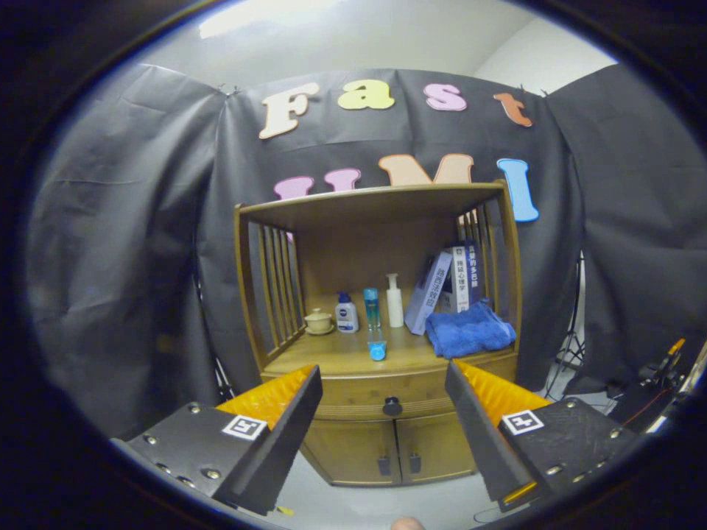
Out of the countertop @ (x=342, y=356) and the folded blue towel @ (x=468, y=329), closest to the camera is the folded blue towel.
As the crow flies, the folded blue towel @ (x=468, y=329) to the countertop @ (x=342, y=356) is 0.285 metres.
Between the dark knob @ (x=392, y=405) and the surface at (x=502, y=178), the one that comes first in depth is the dark knob @ (x=392, y=405).
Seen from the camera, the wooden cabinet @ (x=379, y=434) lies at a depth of 0.401 metres.
